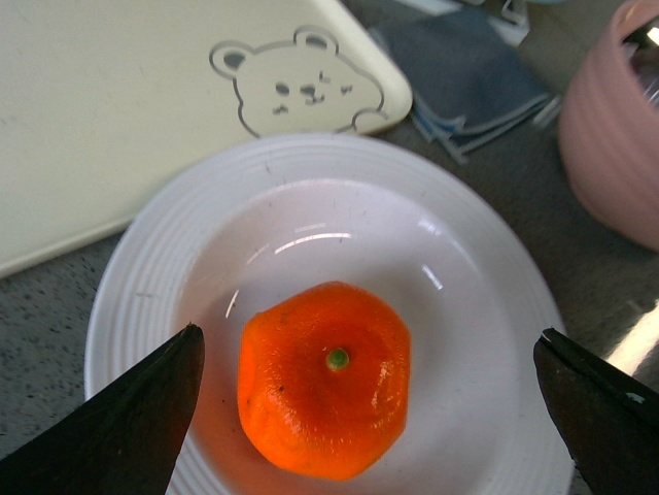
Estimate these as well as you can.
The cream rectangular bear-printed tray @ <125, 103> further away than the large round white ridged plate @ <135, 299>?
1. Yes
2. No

1

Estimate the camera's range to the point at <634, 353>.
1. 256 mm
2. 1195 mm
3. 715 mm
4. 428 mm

1

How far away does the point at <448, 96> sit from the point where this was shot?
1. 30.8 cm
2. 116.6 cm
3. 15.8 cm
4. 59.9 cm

1

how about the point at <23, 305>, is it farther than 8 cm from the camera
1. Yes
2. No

1

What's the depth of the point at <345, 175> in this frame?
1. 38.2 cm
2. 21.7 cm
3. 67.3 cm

2

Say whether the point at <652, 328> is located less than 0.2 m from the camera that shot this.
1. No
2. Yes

1

